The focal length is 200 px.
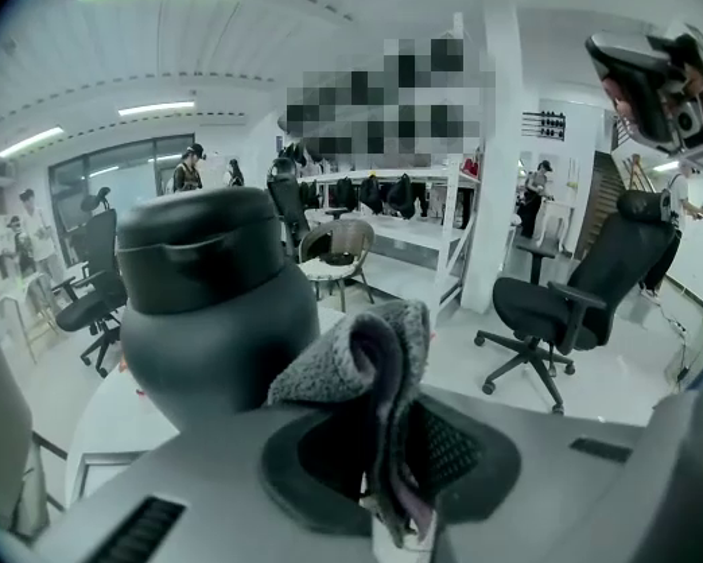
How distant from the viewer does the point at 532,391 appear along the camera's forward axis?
2.495 ft

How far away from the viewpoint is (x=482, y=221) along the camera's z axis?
130.1cm

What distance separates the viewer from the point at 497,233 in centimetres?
128.2

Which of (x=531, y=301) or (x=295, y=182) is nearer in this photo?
(x=531, y=301)

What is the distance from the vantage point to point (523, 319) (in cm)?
64.5

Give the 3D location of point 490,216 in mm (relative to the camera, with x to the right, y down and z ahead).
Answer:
(1027, -499, 1260)

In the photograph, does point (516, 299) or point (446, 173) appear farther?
point (446, 173)

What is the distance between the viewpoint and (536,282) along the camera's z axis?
915 millimetres

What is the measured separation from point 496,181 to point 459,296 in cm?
103.6

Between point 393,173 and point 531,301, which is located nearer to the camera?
point 531,301

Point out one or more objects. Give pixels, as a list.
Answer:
- grey cloth [358,354]
- kettle [206,313]

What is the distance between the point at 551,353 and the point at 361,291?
1.51m

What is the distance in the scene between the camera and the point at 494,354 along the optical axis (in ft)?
3.48

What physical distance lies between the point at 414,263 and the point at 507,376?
1.38 m

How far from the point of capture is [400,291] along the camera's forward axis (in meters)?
1.53

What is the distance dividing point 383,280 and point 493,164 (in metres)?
1.26

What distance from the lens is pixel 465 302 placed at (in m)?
1.58

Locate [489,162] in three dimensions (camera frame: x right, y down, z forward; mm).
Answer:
(957, -866, 1120)
